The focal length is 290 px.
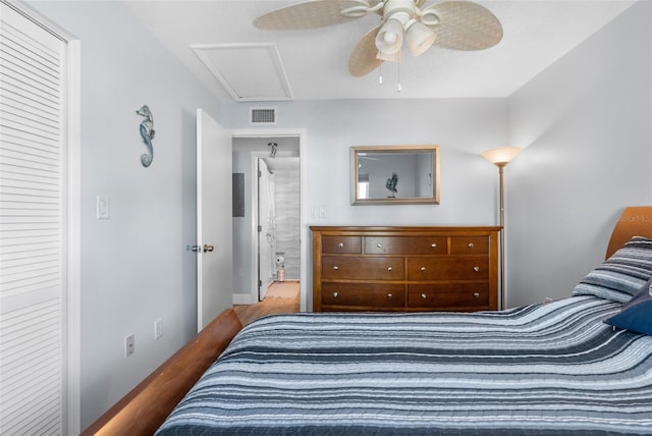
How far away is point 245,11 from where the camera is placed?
1675 millimetres

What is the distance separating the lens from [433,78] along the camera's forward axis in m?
2.47

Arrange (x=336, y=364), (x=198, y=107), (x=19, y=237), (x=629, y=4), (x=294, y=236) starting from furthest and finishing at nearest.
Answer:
(x=294, y=236) > (x=198, y=107) > (x=629, y=4) > (x=19, y=237) > (x=336, y=364)

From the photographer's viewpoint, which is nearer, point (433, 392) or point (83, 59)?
point (433, 392)

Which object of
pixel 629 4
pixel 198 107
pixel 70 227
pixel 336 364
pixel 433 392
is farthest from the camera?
pixel 198 107

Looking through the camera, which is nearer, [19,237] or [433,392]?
[433,392]

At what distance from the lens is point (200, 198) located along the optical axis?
2.25 metres

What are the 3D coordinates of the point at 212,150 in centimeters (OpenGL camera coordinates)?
(-99, 59, -249)

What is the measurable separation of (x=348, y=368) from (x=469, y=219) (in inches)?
98.4

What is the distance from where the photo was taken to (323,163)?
2959 mm

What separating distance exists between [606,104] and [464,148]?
117 cm

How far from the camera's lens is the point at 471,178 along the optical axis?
289 cm

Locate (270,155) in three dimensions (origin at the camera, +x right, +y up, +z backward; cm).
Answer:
(-76, 85, -391)

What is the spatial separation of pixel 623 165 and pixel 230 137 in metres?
3.03

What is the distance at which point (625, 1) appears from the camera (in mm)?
1617

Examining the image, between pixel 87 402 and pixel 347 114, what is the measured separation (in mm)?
2855

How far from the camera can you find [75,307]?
1347 millimetres

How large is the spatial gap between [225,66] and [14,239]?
1806mm

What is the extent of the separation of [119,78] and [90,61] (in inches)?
7.8

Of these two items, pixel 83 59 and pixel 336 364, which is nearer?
pixel 336 364

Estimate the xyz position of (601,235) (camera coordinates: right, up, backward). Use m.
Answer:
(1.77, -0.11, -1.84)

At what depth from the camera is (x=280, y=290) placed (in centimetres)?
456

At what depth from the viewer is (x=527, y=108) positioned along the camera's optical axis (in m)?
2.56
